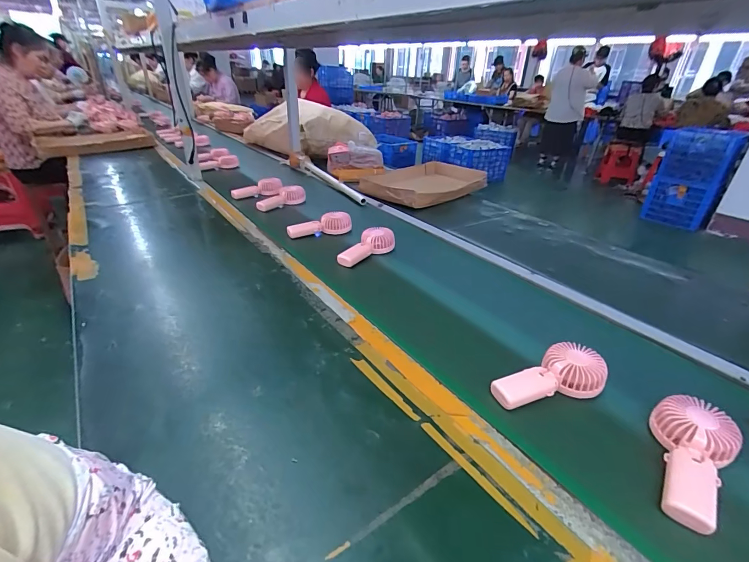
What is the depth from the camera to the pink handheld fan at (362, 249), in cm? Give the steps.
Edge pixels: (336, 258), (394, 235)
Real span across the view ≈ 16.1 cm
Apparent span = √((394 - 336)² + (258 - 235)²) = 62 px
Focal length ≈ 370 px
Depth = focal length × real span / apparent span = 370 × 16.1 / 62 = 96.1 cm
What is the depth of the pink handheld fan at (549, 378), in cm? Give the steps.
Edge pixels: (490, 384), (608, 368)
Real span across the view ≈ 17.8 cm
Apparent span = √((608 - 490)² + (384 - 368)²) = 119 px
Depth = focal length × real span / apparent span = 370 × 17.8 / 119 = 55.3 cm
